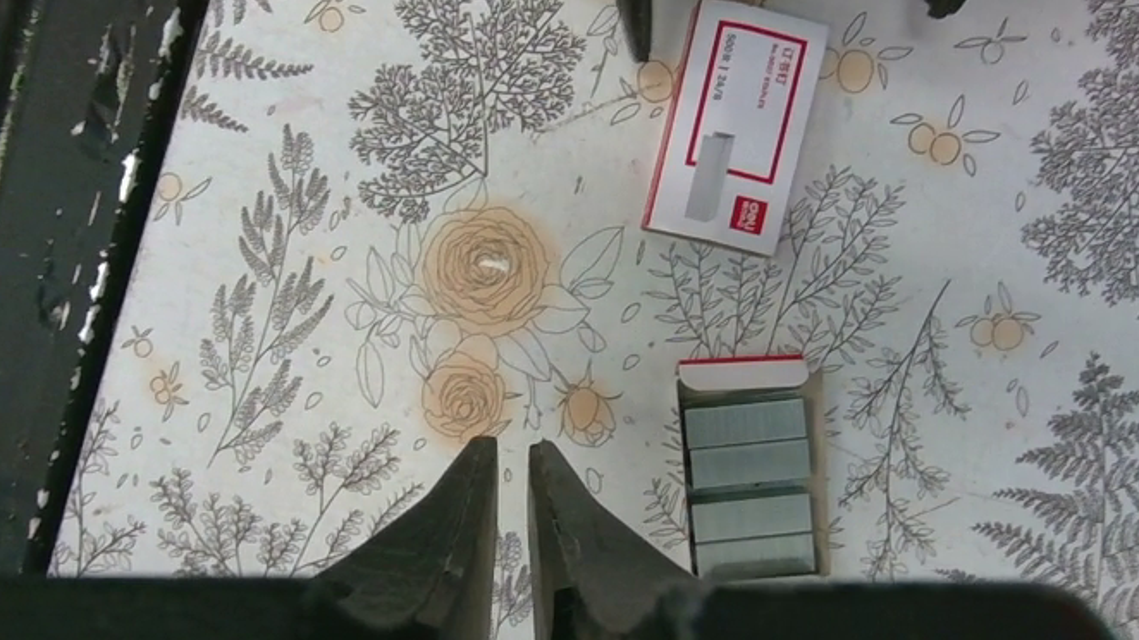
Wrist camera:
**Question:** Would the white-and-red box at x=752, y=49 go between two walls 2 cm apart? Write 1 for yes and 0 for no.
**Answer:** 0

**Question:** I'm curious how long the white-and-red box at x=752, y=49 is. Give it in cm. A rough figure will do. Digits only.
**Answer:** 7

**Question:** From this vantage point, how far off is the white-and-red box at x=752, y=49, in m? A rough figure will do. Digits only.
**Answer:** 0.21

